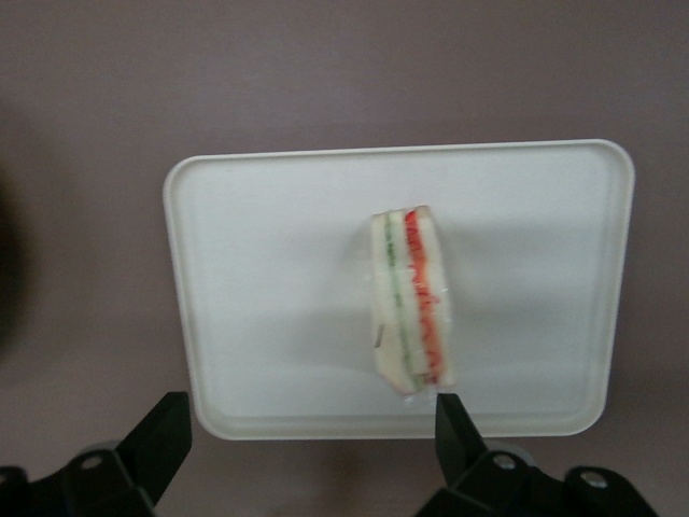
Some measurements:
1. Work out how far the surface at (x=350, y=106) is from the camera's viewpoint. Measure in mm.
332
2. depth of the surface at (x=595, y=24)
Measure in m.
0.310
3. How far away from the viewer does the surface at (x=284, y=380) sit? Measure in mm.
395
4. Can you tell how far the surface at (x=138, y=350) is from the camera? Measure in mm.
395
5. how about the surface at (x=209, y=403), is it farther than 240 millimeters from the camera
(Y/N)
Y
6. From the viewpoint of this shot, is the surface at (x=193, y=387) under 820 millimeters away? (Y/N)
Y
